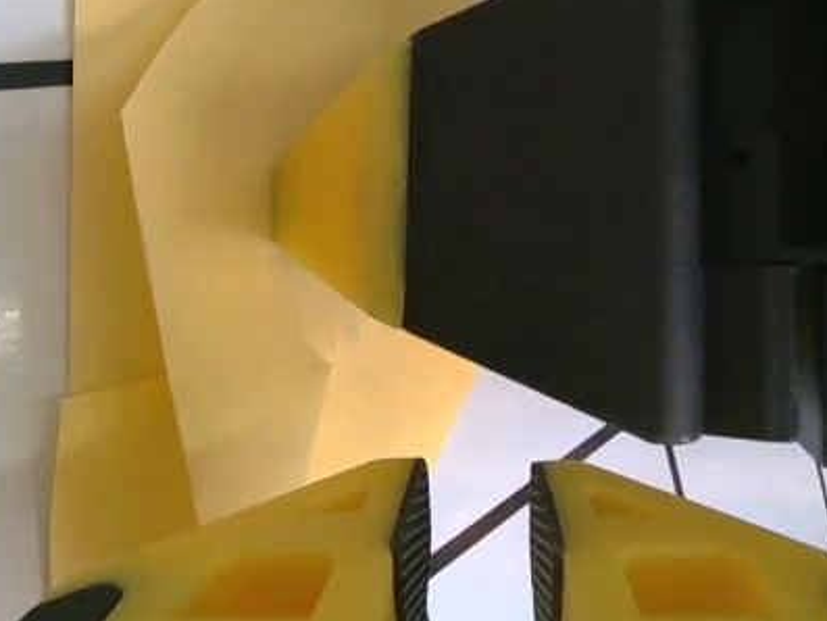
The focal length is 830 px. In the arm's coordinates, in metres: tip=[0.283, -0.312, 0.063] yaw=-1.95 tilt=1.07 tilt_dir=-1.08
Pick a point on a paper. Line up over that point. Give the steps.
Paper: pixel (244, 13)
Spot straight below the gripper: (218, 478)
Offset right in the picture ~ -0.003 m
Offset up in the picture ~ 0.077 m
Picture right, in the arm's axes = (cos(yaw), sin(yaw)) = (cos(-1.95), sin(-1.95)) = (-0.370, -0.929)
Picture up, in the arm's axes = (-sin(yaw), cos(yaw)) = (0.929, -0.370)
Move = offset right * picture right + offset up * picture up = -0.003 * (-0.370, -0.929) + 0.077 * (0.929, -0.370) = (0.073, -0.026) m
Target = tip + move = (0.283, -0.312) + (0.073, -0.026) = (0.356, -0.338) m
Distance to move = sqrt(0.073**2 + (-0.026)**2) = 0.077 m
Already lined up (within 0.02 m)? 0.077 >= 0.02, so no
